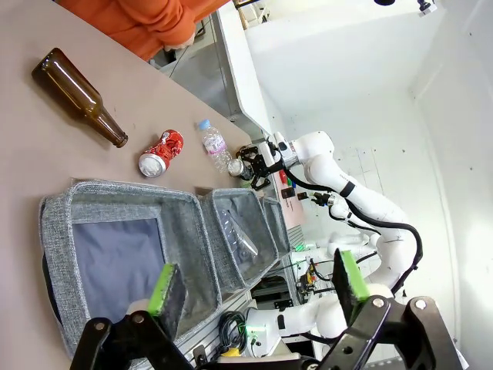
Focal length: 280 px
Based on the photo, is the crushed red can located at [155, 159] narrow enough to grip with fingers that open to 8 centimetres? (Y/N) Y
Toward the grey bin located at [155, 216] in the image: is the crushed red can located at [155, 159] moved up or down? down
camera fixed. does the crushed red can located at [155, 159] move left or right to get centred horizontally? right
